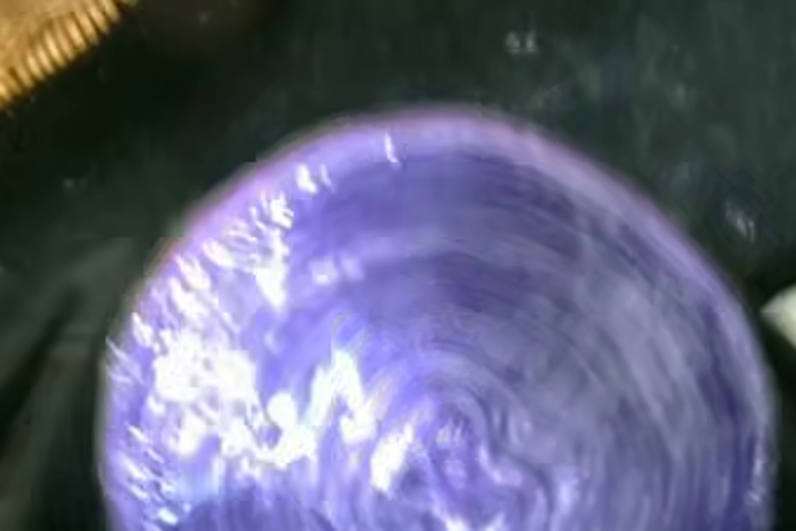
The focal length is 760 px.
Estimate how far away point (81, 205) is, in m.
0.174
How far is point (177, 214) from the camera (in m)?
0.175
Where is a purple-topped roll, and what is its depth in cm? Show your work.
Position in the image: (437, 428)
Opposite edges: (103, 402), (768, 397)
Size in pixels = √((768 − 103)² + (402 − 397)²) = 665 px
Physical size ≈ 5.8 cm
Depth = focal length × physical size ÷ size in pixels = 760 × 5.8 ÷ 665 = 6.6 cm
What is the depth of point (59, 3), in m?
0.148
